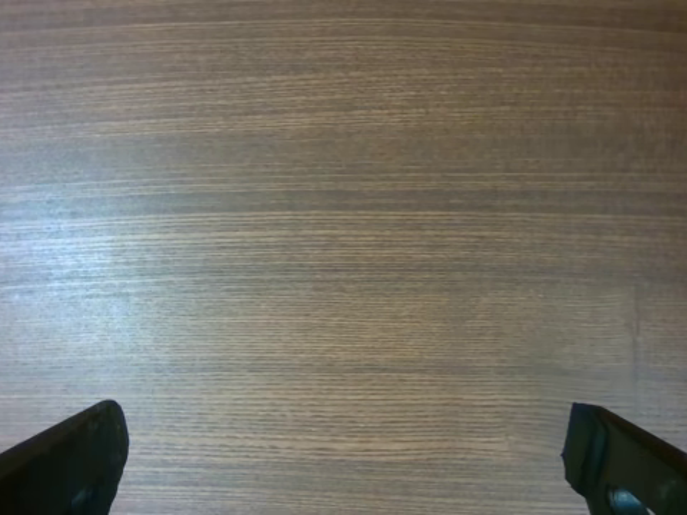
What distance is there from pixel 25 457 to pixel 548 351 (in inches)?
10.65

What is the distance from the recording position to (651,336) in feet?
0.897

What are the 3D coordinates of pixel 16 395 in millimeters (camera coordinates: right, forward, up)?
(-207, 296, -88)

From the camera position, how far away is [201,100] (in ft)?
1.022

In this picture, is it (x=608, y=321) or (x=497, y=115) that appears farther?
(x=497, y=115)

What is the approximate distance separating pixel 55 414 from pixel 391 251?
0.235m

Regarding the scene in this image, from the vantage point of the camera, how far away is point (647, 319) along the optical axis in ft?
0.902

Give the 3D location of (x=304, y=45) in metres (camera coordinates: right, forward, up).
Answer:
(-0.026, 0.311, 0.143)

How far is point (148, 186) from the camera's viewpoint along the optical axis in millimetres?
307

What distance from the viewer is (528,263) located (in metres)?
0.284

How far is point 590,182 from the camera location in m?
0.287

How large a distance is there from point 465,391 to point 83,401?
0.778ft

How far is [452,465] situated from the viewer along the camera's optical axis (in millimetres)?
273

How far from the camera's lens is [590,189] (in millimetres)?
287

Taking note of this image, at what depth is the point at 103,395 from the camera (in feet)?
0.959

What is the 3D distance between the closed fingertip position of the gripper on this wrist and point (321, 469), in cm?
20.5

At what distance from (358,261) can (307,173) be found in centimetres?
6.6

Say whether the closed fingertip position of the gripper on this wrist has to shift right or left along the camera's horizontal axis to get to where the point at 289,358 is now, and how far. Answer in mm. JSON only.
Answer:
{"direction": "left", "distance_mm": 35}

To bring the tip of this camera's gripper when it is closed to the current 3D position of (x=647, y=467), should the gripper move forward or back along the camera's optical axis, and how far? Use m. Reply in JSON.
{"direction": "back", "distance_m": 0.024}

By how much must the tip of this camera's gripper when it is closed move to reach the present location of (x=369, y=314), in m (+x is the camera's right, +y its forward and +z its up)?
(0.015, 0.192, 0.000)

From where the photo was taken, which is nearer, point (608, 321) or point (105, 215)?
point (608, 321)

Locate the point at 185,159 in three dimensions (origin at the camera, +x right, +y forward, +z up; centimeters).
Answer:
(-10.4, 30.7, 6.5)

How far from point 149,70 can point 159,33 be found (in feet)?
0.091

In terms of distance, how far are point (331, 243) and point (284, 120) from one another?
88mm
